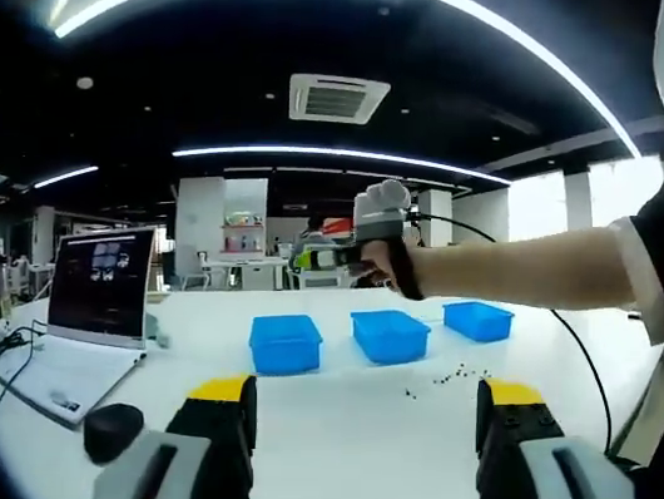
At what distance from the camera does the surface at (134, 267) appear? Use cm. It's about 42 cm away.
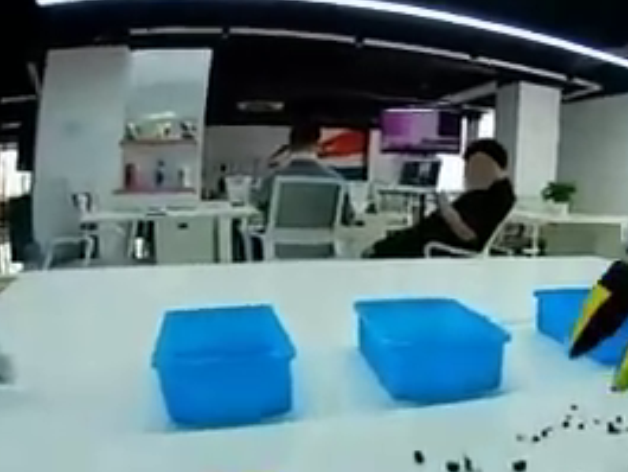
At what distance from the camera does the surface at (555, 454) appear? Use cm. It's about 30 cm away.
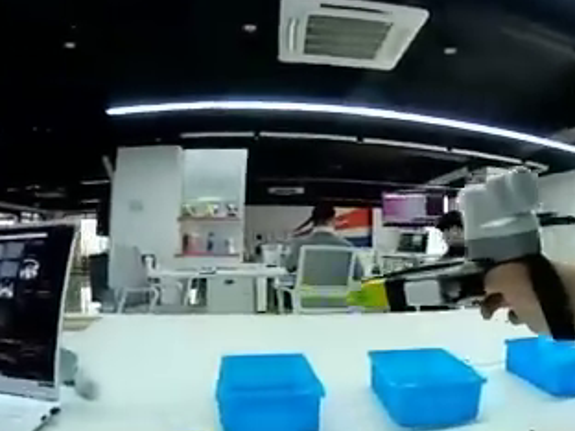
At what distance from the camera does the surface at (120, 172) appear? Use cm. It's about 455 cm away.
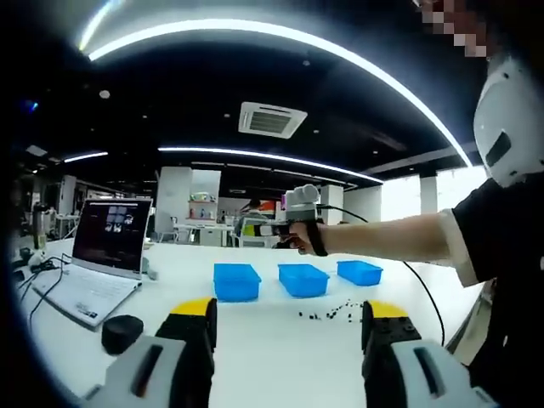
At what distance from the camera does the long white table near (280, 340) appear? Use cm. It's about 26 cm away.
